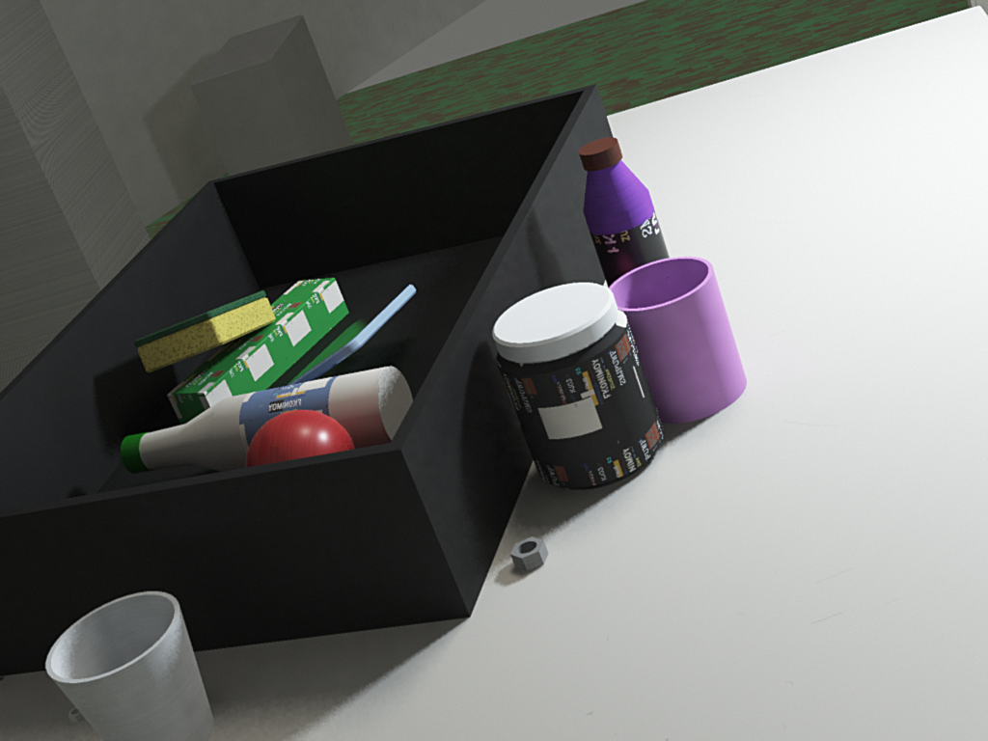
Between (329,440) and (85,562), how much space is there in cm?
17.9

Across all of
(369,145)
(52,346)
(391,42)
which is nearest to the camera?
(52,346)

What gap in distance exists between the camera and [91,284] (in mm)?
2825

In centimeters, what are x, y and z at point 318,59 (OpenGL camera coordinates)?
(-52.0, 92.4, -471.2)

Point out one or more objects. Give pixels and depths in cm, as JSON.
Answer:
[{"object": "cup", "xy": [142, 685], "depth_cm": 87.5}, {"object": "mug", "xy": [682, 337], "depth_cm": 103.5}]

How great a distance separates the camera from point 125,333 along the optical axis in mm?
1349

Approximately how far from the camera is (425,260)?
1493 mm

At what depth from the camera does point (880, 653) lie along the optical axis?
793mm

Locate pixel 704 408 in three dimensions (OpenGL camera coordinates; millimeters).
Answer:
(140, -25, -1058)

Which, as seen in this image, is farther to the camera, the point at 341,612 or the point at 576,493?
the point at 576,493

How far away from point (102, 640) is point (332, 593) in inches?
5.40

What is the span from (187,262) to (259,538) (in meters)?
0.56

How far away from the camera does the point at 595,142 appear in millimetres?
1166

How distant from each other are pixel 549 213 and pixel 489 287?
16.5 cm

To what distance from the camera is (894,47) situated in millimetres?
1592

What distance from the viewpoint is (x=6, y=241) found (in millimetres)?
2800

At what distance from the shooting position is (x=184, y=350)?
50.20 inches

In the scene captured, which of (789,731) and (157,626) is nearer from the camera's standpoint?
(789,731)
